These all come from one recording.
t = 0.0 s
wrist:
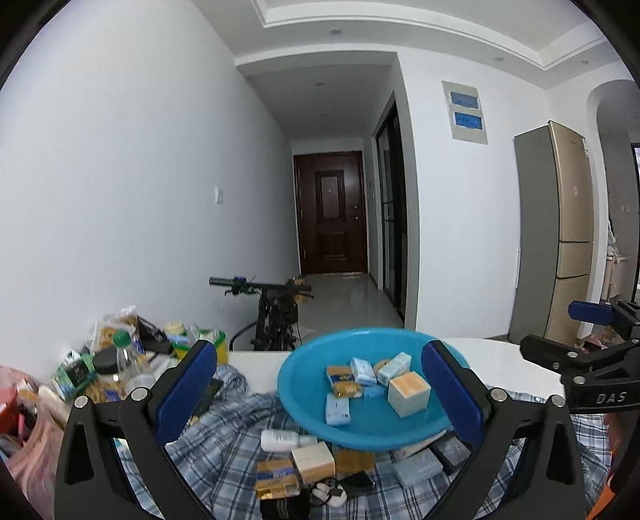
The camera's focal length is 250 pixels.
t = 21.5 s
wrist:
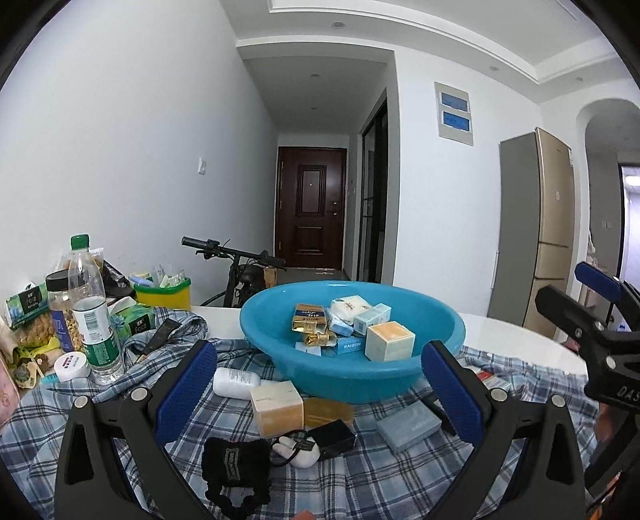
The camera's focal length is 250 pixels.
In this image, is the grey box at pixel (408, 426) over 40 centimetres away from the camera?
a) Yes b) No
b
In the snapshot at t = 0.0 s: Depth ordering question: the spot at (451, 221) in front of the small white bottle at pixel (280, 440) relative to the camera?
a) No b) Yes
a
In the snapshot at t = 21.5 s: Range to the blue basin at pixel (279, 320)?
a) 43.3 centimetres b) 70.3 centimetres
a
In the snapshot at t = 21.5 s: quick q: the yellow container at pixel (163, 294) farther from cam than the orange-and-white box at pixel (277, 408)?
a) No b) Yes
b
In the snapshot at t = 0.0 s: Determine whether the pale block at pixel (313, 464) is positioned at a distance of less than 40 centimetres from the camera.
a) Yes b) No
a
